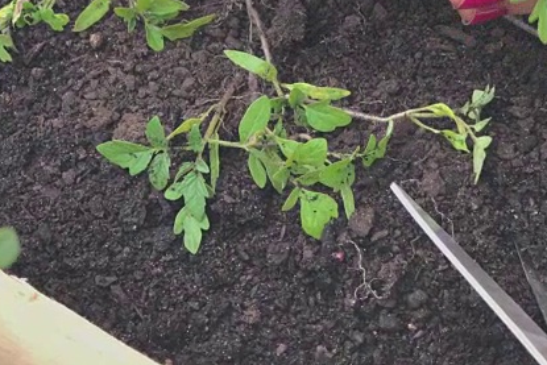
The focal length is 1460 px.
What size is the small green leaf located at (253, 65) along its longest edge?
19 millimeters

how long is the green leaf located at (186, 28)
19 millimeters

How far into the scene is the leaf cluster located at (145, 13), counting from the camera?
491 millimeters

